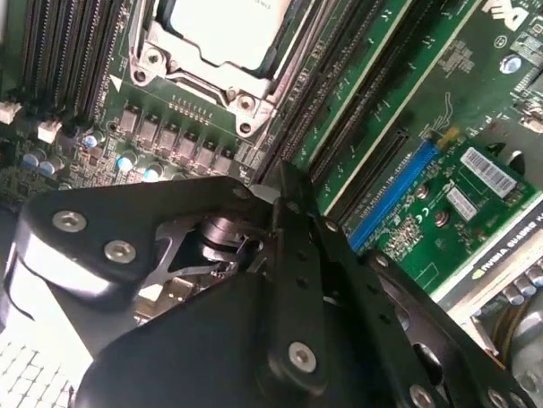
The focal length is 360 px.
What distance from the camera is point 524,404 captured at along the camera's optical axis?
0.277 feet

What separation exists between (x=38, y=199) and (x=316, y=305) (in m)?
0.07

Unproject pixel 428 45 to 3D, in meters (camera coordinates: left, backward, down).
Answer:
(-0.062, -0.138, -0.062)

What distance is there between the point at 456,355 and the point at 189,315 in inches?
2.80

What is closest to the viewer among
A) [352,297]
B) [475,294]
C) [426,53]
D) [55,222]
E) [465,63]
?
[55,222]

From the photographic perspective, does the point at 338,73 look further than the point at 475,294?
No

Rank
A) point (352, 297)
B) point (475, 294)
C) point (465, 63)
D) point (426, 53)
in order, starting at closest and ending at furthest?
point (352, 297), point (426, 53), point (465, 63), point (475, 294)

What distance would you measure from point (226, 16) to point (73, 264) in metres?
0.12

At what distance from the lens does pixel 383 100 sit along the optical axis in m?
0.16

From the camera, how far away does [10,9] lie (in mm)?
156

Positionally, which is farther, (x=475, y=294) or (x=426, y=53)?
(x=475, y=294)

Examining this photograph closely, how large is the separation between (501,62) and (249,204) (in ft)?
0.44

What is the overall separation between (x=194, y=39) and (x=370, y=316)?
133 millimetres

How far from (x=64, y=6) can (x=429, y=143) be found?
0.18 meters

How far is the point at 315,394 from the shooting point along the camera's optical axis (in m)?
0.06

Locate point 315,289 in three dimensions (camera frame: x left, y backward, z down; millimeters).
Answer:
(-11, -85, 20)

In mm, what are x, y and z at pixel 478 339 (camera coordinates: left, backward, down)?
(-133, -230, 87)

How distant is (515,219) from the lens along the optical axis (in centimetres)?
12.1

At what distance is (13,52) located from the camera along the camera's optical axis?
16.5 centimetres

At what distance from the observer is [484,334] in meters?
0.23

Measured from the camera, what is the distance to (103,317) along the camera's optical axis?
71 millimetres

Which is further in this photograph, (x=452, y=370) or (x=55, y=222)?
(x=452, y=370)

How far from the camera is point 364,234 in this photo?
199mm
